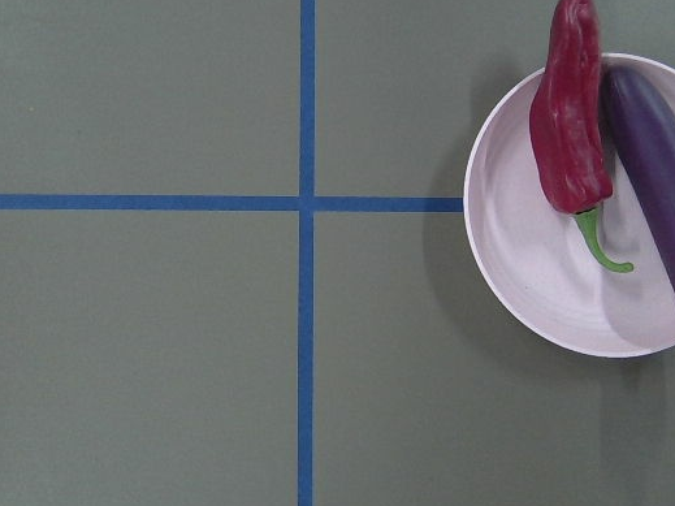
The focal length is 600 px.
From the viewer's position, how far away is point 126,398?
0.399 metres

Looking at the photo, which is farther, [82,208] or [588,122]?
[82,208]

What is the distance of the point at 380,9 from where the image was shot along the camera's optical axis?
0.418 m

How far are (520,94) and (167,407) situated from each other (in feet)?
1.017

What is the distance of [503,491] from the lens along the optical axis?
0.405 metres

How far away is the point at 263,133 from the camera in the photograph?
411 millimetres

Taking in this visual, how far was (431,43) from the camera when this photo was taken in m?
0.418

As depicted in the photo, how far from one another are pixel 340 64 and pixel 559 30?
143mm

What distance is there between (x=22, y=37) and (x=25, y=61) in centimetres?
1.7

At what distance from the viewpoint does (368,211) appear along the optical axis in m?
0.411

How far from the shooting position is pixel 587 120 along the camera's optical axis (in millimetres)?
369

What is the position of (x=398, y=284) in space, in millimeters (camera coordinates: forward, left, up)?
(409, -42, -21)

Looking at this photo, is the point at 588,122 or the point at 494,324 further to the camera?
the point at 494,324

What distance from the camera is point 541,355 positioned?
0.411 metres

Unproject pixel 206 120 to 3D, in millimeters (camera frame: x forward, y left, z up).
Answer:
(410, 89, 90)

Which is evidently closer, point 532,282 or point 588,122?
point 588,122

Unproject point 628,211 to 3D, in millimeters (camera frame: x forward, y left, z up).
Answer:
(412, -201, 29)

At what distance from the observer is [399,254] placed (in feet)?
1.347

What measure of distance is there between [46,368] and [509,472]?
31.4 cm

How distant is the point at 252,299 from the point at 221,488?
0.124m

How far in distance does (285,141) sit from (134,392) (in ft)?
0.637
